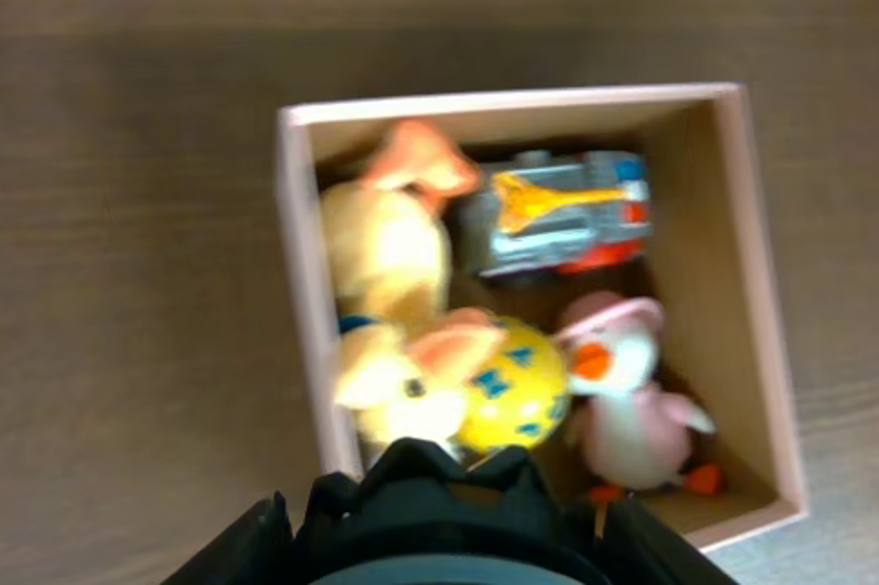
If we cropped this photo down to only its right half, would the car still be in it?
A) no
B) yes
B
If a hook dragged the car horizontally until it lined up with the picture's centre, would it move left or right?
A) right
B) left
B
